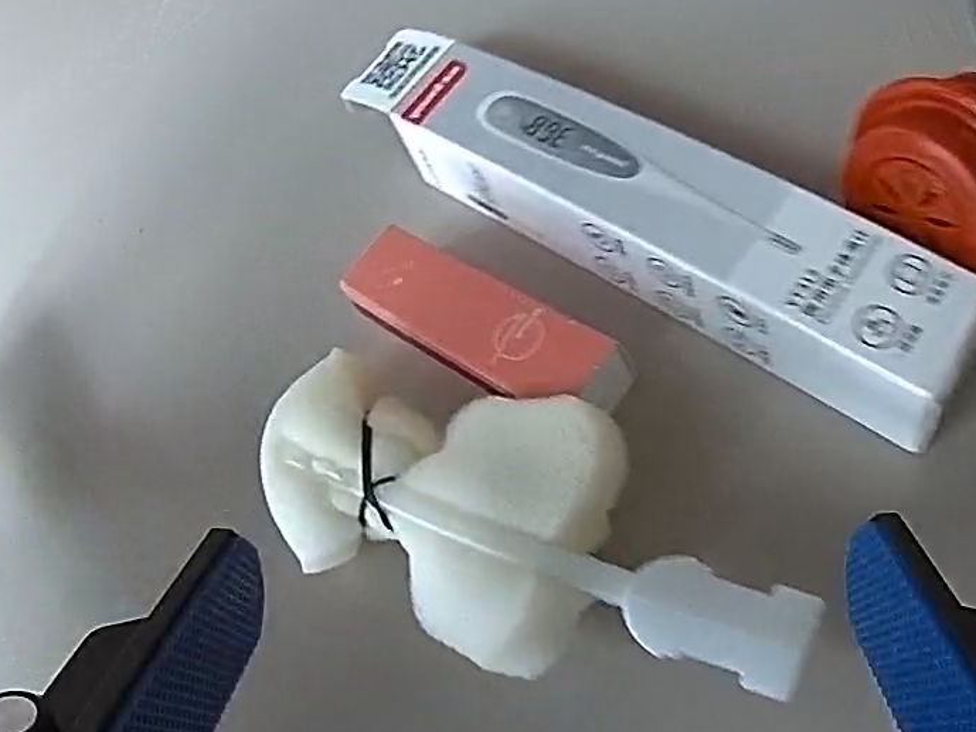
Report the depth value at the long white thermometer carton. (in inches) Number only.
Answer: 6
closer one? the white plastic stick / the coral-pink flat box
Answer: white plastic stick
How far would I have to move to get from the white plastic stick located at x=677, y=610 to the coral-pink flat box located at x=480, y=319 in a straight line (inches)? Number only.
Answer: 3
